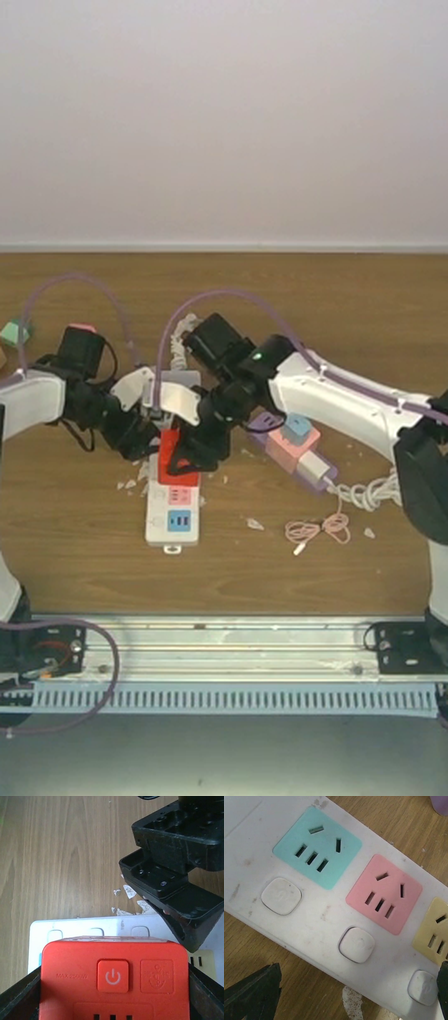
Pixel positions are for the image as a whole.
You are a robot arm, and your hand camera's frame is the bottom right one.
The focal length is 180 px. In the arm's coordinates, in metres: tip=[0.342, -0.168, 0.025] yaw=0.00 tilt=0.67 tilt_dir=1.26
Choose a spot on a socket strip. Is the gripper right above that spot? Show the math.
Socket strip: at (315, 922)
Going straight down, the gripper lands at: (357, 975)
Error right in the image ≈ -0.022 m
Error up in the image ≈ 0.026 m
Image right, in the arm's axes = (cos(yaw), sin(yaw)) = (cos(0.00), sin(0.00)) = (1.000, 0.000)
Image up, in the arm's axes = (-sin(yaw), cos(yaw)) = (0.000, 1.000)
Move = error right · image right + error up · image up = -0.022 · (1.000, 0.000) + 0.026 · (0.000, 1.000) = (-0.022, 0.026) m
Goal = tip + move = (0.342, -0.168) + (-0.022, 0.026) = (0.320, -0.142) m
Distance to move = √((-0.022)² + 0.026²) = 0.034 m
Lined up (within 0.02 m)? 0.034 ≥ 0.02, so no
